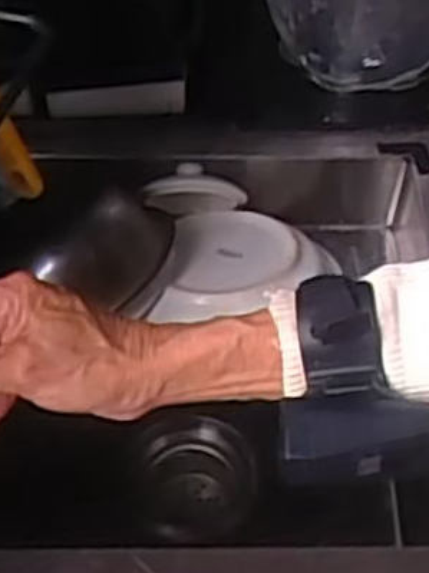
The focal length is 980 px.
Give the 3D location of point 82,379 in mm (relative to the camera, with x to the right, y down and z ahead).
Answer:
(-58, 40, 442)

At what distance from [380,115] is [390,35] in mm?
84

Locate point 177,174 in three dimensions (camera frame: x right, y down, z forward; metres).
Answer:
(-0.029, -0.087, 0.753)

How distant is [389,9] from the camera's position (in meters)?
0.751

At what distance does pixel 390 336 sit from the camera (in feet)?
1.462

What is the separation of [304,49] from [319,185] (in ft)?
0.384

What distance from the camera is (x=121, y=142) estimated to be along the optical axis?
78.8 centimetres

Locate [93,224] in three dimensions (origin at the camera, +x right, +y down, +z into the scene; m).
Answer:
(-0.084, -0.044, 0.685)

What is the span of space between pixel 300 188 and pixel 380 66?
0.121 metres

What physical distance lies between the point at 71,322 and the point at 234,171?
357 millimetres

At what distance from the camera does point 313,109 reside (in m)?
0.811

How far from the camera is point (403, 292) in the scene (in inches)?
17.62

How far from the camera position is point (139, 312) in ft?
2.195

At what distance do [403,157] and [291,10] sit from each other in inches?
6.44

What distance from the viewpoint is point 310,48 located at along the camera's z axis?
2.630 feet

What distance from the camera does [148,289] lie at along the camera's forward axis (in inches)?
26.63

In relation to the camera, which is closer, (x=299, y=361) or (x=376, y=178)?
(x=299, y=361)

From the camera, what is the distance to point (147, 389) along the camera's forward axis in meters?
0.453

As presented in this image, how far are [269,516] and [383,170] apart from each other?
291 mm
